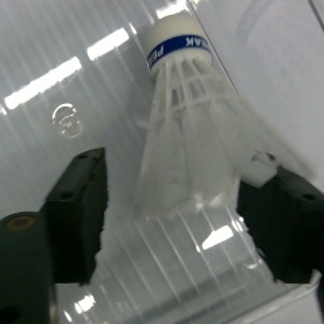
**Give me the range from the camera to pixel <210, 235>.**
Around 0.143 meters.

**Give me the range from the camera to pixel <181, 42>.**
Around 0.102 meters.

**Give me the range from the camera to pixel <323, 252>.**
Around 0.074 meters.

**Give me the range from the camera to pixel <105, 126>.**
Around 0.138 meters.

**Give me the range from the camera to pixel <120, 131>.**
Around 0.139 meters.

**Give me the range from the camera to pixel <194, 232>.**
Around 0.143 meters.

